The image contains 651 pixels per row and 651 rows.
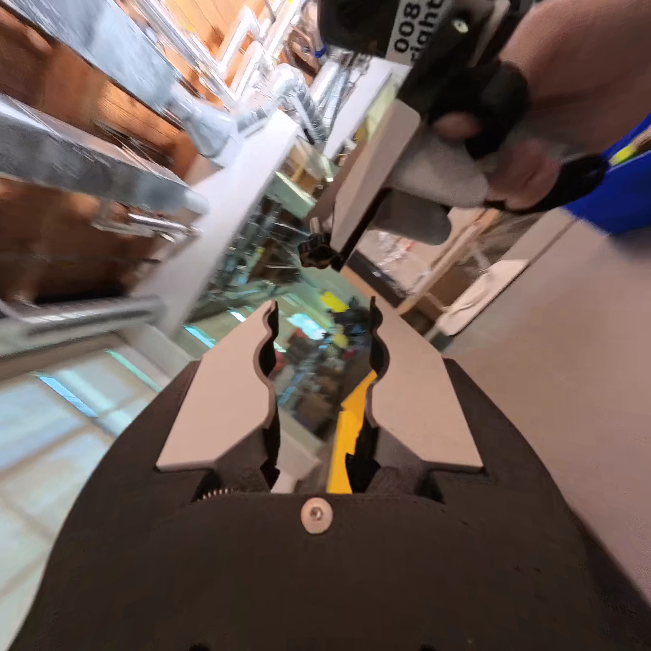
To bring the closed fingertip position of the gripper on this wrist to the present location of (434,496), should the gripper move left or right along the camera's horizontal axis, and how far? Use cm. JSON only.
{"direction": "right", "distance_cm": 2.4}

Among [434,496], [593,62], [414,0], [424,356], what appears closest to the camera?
[434,496]

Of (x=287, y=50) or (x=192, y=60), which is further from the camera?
(x=287, y=50)

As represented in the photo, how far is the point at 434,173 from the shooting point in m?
0.123

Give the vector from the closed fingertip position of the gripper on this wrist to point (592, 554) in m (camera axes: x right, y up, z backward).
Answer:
(0.185, -0.172, -0.036)

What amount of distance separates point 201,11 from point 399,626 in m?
3.710

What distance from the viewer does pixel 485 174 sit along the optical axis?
156mm

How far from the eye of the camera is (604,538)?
0.194m

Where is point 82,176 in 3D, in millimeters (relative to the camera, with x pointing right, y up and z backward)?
(-1534, 942, -1727)

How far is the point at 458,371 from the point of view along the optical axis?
87mm

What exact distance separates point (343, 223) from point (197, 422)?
0.310 feet

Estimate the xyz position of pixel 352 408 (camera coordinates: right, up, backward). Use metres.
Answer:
(0.060, -0.184, -0.605)

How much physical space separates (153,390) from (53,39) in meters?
3.040

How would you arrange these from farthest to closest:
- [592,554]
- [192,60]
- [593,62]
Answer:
1. [192,60]
2. [592,554]
3. [593,62]

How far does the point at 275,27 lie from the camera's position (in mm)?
2344

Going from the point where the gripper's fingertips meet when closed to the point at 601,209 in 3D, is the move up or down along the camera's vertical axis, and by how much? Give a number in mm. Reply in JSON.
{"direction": "up", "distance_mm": 149}

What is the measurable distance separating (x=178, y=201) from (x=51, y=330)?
1.512 metres

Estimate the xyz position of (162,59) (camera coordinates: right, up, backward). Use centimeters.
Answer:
(-103.8, 169.8, -174.3)

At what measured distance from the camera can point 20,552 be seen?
1.753 metres

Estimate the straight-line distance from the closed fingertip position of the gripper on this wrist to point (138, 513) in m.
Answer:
0.117

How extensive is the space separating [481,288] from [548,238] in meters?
0.156

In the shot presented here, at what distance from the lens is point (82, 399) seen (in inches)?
106.80

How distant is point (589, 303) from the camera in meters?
0.359

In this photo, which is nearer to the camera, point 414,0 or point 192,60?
point 414,0

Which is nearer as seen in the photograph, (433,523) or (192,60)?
(433,523)

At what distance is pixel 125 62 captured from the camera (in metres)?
1.592

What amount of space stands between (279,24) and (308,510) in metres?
3.482
